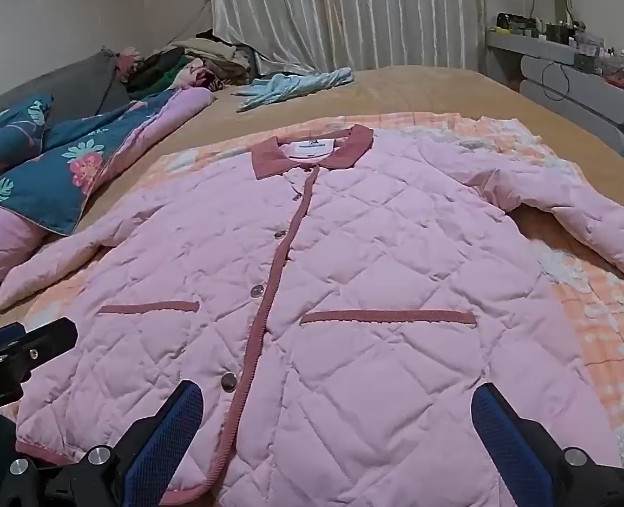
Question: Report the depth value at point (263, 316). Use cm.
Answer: 27.5

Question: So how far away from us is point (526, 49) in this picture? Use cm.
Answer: 162.1

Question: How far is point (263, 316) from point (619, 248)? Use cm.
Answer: 40.0

